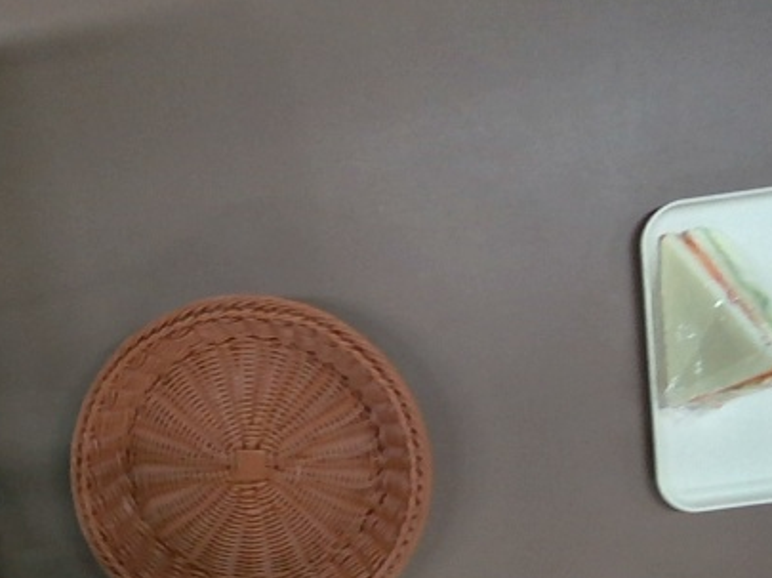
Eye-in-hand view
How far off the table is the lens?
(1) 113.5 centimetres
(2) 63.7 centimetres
2
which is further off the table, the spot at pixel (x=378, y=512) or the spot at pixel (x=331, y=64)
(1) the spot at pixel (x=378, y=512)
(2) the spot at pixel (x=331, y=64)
1
